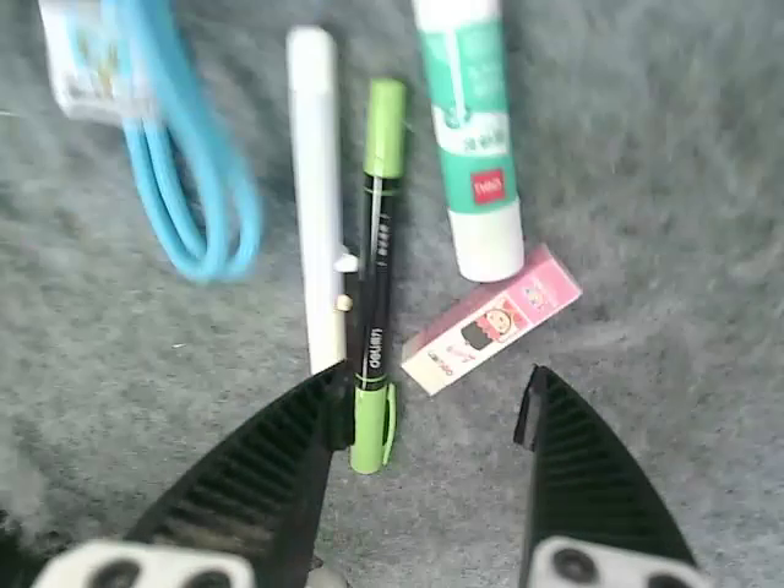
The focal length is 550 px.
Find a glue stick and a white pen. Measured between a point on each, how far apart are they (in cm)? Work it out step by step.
Glue stick: pixel (472, 135), depth ~ 14.1 cm
White pen: pixel (319, 196), depth ~ 15.9 cm
Difference across the image ~ 4.4 cm
Depth difference = 15.9 - 14.1 = 1.8 cm
Distance = sqrt(difference across the image**2 + depth difference**2) = sqrt(4.4**2 + 1.8**2) = 4.8 cm
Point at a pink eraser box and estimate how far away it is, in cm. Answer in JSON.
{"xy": [491, 320], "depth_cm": 17.0}
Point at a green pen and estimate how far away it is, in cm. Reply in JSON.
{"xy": [373, 282], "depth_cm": 17.1}
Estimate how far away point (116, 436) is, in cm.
21.8
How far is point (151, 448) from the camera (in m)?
0.22
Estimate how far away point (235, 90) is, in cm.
15.5
